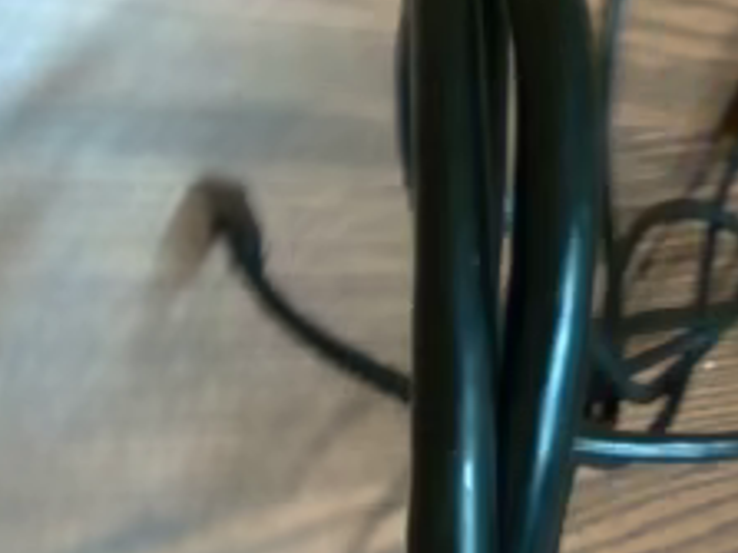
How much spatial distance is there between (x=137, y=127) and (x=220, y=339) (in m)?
0.05

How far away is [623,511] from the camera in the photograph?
0.30m

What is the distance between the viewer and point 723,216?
1.025 feet

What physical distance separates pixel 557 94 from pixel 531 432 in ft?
0.07

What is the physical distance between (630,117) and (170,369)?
14.4 cm

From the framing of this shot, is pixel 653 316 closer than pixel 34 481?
No

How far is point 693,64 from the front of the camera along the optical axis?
30.6 cm

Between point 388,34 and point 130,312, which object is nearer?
point 130,312

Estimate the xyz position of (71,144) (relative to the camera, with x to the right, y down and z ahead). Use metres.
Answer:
(-0.063, -0.028, 0.235)

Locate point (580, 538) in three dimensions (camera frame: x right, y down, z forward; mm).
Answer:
(59, 72, 294)

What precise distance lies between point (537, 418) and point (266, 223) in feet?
0.62

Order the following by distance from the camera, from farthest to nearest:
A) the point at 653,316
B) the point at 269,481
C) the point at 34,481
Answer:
the point at 653,316 > the point at 269,481 > the point at 34,481

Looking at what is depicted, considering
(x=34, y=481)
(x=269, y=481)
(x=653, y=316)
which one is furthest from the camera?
(x=653, y=316)

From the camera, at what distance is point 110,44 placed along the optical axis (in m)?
0.24

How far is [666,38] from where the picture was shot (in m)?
0.30

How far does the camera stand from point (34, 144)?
23.2 cm

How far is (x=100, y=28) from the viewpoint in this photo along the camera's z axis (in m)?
0.24

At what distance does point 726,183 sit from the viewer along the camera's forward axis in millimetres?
313

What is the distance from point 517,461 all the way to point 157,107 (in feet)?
0.62

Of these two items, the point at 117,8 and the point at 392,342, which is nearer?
the point at 117,8

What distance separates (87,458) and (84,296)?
0.04 meters

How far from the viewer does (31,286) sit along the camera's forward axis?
23.3 centimetres

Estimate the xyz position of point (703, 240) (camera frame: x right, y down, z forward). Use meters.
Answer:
(0.099, -0.011, 0.310)
